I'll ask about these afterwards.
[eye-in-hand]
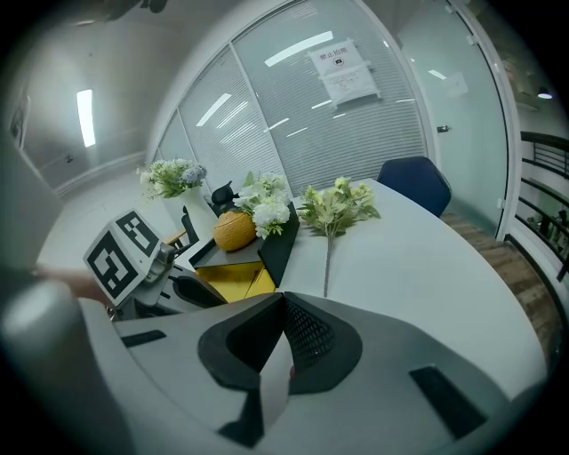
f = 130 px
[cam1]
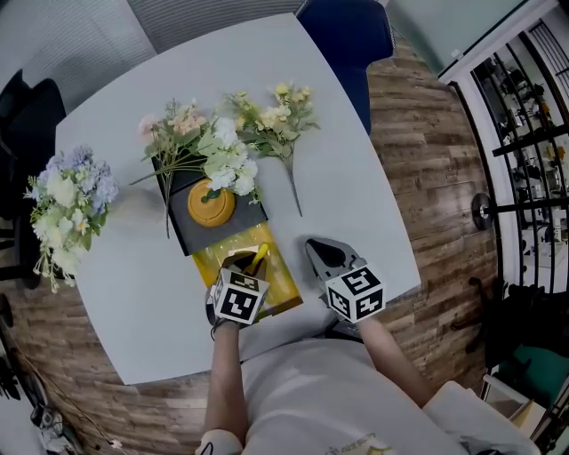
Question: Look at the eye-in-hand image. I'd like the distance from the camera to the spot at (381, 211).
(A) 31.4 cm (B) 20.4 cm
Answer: A

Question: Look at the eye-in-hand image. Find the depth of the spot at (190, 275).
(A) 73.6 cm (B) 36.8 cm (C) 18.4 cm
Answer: C

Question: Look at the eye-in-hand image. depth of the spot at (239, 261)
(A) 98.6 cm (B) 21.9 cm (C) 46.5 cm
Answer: B

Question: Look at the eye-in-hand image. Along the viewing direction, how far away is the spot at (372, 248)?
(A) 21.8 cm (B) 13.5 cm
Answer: A

